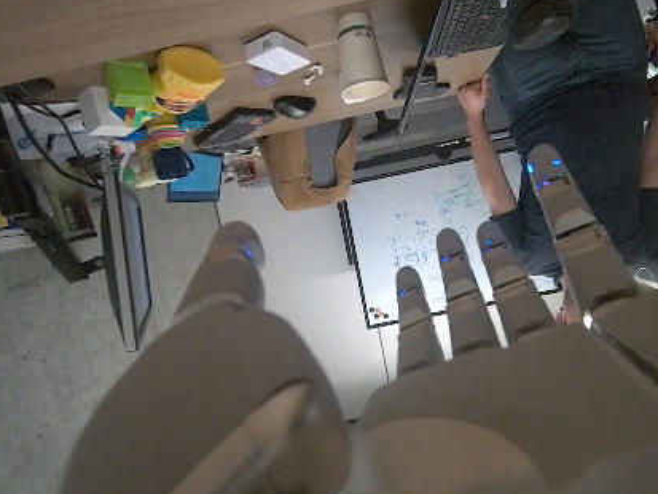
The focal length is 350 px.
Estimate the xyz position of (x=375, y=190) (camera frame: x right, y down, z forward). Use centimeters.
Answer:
(26.9, -28.5, 193.4)

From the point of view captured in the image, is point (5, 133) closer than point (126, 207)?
Yes

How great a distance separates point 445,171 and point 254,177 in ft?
3.420

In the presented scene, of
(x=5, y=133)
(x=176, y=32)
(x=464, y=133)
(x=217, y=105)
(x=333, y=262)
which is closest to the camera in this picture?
(x=176, y=32)

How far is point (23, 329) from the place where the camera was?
1.199 m

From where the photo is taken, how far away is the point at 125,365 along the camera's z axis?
4.966 ft

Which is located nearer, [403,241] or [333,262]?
[403,241]

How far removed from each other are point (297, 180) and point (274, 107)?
26.27 inches

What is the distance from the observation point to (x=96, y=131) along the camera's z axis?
0.768 meters

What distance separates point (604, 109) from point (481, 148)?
332mm

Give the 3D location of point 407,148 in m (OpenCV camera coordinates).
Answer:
(0.439, -0.491, 1.897)

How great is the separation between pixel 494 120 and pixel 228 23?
1735 mm

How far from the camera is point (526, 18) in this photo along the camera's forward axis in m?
0.378

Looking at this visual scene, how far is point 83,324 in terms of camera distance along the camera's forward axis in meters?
1.383

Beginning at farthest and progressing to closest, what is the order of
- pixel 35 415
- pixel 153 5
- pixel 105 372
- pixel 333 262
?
pixel 333 262, pixel 105 372, pixel 35 415, pixel 153 5

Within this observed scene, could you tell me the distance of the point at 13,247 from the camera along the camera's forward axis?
1.144 meters

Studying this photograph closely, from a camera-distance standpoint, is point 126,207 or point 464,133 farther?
point 464,133

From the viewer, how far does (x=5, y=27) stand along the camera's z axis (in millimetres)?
446

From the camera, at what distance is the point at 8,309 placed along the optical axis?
1.174 m

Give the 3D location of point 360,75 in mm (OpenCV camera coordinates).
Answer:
(60, -268, 612)

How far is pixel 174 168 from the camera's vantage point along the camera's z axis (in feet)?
3.675

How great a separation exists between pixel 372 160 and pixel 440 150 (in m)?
0.371

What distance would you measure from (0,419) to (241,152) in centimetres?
130.1
